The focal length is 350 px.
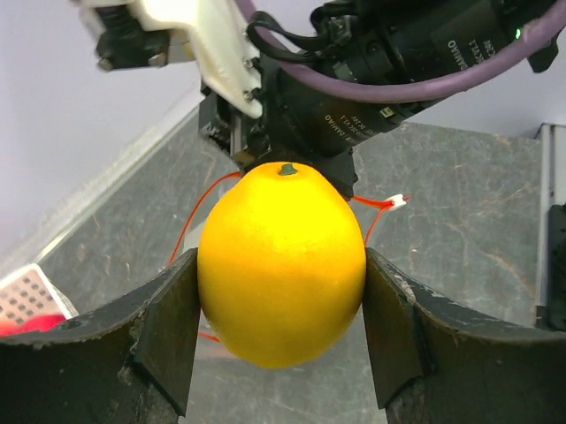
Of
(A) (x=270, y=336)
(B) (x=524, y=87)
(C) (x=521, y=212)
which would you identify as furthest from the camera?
(B) (x=524, y=87)

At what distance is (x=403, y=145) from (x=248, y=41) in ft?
1.724

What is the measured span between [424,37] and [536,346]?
0.407ft

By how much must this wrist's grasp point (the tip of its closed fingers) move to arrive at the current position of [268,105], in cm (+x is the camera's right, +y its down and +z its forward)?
(-0.7, -7.0, 1.5)

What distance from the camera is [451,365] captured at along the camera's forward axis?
0.212ft

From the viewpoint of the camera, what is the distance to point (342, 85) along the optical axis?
0.146 metres

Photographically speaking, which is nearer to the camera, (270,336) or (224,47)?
(270,336)

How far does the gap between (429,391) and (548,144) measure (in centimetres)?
68.9

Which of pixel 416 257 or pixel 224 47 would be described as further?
pixel 416 257

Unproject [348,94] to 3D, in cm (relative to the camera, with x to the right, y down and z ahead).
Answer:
(2.5, -4.9, 14.5)

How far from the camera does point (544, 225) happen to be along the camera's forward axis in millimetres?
484

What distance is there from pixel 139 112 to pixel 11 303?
17.22 inches

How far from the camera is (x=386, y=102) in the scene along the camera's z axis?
0.144 m

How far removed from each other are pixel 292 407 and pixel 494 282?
0.974ft

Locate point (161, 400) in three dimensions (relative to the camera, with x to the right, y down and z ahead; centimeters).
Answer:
(-3.3, 5.0, 9.0)

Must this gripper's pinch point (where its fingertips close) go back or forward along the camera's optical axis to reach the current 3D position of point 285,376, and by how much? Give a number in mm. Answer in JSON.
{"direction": "forward", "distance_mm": 250}

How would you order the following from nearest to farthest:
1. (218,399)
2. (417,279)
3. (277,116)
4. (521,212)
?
(277,116), (218,399), (417,279), (521,212)

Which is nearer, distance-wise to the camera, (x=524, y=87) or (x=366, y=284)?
(x=366, y=284)

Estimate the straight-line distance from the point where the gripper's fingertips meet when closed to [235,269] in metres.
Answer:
0.042

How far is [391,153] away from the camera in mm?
630

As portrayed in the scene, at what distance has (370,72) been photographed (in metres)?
0.143

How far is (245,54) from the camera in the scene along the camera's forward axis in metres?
0.163

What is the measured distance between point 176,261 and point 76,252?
0.548m

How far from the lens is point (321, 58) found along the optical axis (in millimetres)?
156

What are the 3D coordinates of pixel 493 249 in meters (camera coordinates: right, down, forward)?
(0.282, 0.053, 0.473)

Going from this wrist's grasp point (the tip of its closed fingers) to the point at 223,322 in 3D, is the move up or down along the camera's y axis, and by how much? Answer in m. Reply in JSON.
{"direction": "down", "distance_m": 0.019}

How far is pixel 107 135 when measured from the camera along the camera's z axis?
2.226 ft
